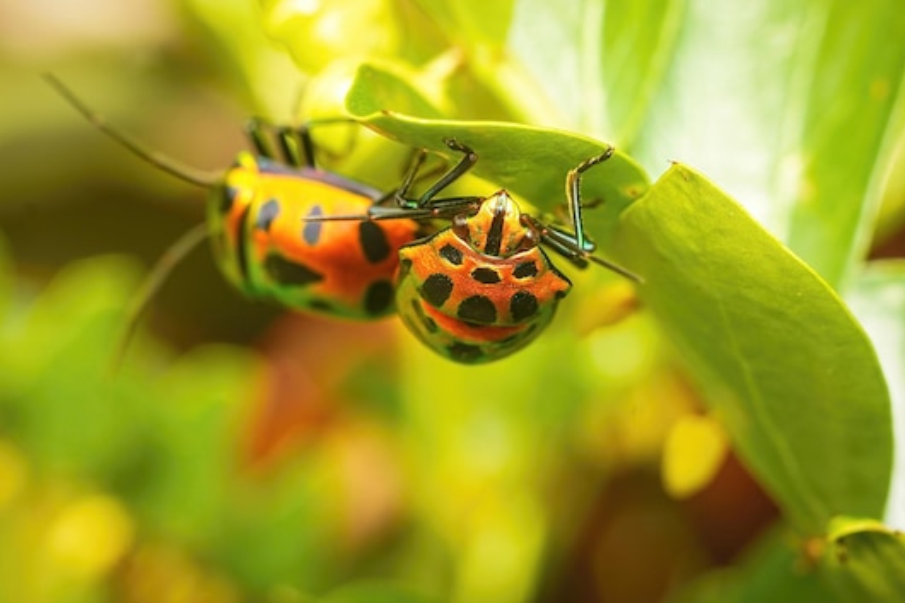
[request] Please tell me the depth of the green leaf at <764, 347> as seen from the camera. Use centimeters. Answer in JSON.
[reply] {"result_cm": 11.8}
